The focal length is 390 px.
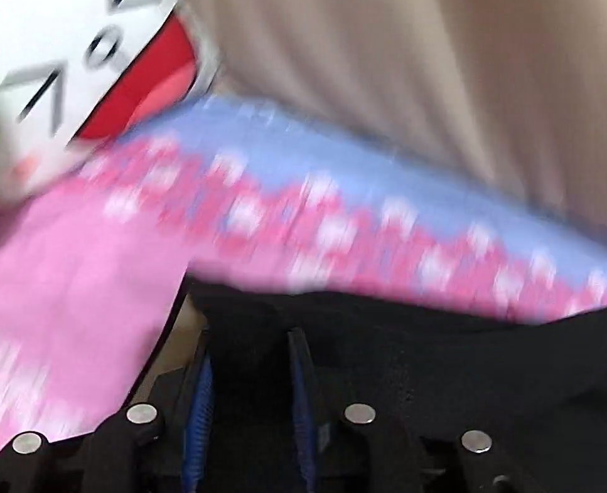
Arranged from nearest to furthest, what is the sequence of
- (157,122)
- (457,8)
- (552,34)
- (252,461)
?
(252,461) < (552,34) < (457,8) < (157,122)

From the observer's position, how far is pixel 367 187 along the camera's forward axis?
1.428 feet

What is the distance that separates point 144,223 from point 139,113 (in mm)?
153

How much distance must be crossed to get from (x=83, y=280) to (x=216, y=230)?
135mm

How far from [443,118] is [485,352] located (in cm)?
26.8

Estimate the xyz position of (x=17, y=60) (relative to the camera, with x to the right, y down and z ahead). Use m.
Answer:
(-0.267, -0.181, 0.263)

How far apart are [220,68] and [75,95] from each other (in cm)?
21.2

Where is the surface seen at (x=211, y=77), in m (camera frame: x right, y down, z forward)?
(-0.121, -0.232, 0.482)

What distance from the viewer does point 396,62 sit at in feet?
1.18

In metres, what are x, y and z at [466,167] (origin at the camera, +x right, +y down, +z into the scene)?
(0.207, -0.097, 0.448)

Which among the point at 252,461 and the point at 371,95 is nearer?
the point at 252,461

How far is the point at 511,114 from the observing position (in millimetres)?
346

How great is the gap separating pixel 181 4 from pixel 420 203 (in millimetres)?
374

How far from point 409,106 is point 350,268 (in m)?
0.20

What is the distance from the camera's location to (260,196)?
40.2 cm

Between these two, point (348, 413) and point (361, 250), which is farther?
point (361, 250)

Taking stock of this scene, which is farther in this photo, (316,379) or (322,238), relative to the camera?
(322,238)

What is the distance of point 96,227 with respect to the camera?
0.34 metres

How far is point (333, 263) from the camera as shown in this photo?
0.36 m

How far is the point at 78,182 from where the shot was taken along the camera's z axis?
0.37 meters

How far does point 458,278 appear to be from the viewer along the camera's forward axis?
0.38m

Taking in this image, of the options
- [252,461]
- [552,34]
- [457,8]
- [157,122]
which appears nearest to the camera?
[252,461]

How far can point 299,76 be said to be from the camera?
0.43m
